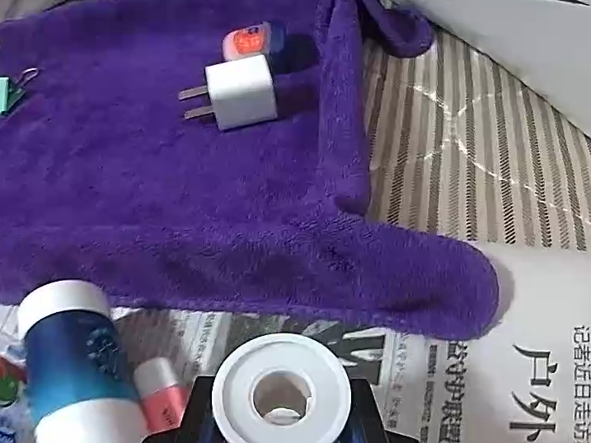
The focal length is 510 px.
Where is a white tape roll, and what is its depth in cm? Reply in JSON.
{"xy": [282, 389], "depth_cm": 10.6}
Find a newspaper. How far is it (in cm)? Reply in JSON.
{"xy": [570, 408], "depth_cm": 13.9}
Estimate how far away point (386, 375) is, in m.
0.160
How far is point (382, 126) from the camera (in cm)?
23.3
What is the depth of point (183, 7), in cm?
28.7
